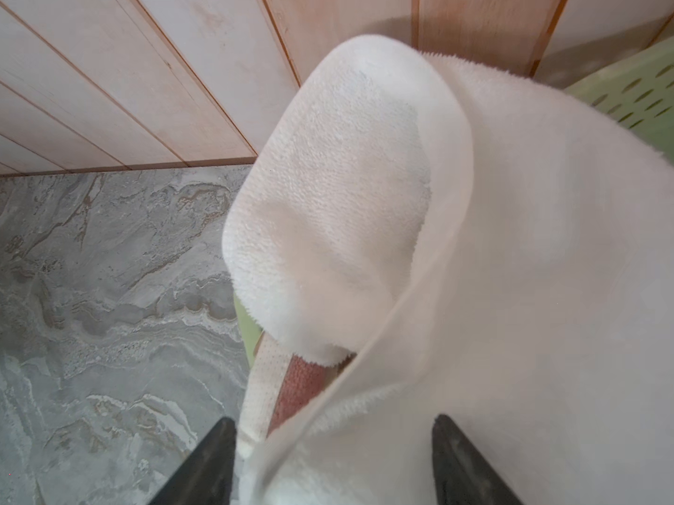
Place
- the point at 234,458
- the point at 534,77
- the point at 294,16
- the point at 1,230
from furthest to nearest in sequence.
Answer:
the point at 1,230, the point at 534,77, the point at 294,16, the point at 234,458

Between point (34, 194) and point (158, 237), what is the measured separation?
0.560 feet

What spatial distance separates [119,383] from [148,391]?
0.029 metres

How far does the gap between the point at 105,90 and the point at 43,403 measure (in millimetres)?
253

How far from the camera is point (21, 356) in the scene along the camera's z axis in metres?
0.287

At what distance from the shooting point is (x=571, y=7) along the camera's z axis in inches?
5.75

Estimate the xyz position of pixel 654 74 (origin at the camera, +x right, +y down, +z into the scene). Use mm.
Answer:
(140, -73, 141)

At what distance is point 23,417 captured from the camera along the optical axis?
10.71 inches

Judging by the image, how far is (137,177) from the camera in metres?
0.295

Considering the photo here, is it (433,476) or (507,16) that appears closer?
(433,476)

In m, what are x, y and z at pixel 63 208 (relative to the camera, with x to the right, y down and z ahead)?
(-0.272, -0.041, 0.311)

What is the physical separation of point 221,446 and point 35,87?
28.1 cm

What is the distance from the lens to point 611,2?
14.3 centimetres

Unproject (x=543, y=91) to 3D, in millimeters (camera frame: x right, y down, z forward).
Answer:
(71, -52, 109)

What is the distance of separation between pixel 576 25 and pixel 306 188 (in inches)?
5.97

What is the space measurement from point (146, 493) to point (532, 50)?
0.368 m

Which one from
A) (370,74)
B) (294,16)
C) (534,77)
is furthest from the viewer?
(534,77)

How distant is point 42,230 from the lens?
312 millimetres

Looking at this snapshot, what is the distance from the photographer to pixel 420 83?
0.122m

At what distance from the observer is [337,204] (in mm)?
128

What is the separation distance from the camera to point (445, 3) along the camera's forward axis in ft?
0.487

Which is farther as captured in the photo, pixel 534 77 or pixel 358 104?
pixel 534 77

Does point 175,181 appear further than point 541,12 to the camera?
Yes
